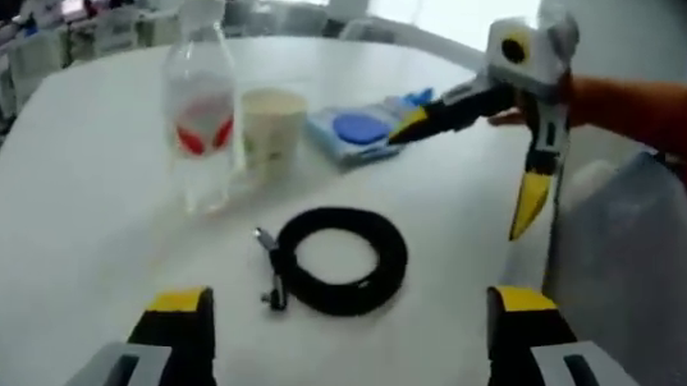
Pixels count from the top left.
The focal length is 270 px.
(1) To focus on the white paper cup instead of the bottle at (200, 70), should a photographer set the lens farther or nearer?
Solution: Farther
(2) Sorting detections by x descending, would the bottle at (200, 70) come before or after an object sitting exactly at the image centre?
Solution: After
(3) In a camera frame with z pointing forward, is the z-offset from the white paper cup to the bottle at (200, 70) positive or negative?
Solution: Negative
